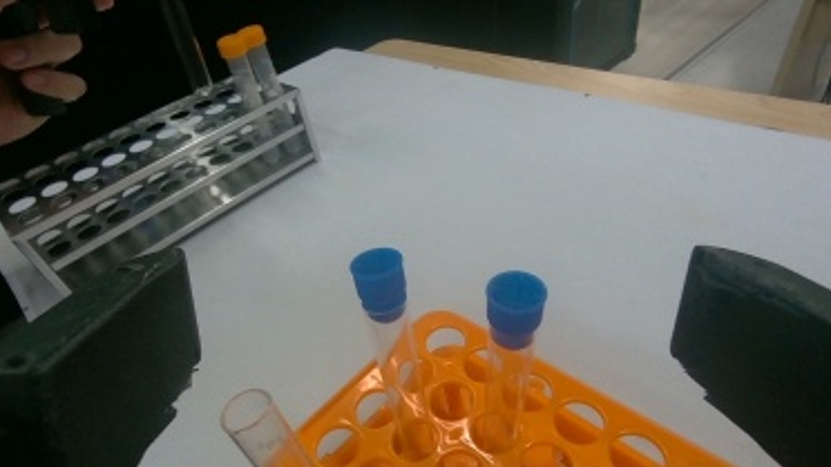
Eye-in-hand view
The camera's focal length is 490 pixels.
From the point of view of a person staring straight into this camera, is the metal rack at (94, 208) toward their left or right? Right
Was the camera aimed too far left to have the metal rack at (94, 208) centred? No
